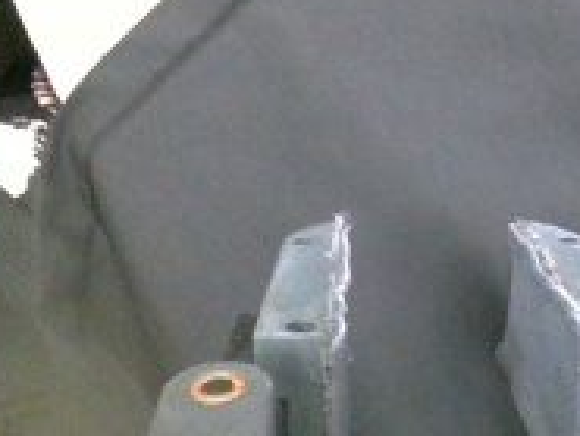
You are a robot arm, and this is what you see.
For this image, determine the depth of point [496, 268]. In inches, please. Approx. 4.7 in.
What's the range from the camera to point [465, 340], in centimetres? Approx. 11.2 cm.
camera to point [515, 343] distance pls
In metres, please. Approx. 0.102 m.
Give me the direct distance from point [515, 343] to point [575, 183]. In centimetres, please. Approx. 3.9 cm.
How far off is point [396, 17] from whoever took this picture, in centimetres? Approx. 16.4 cm.
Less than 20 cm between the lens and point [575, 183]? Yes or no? Yes.
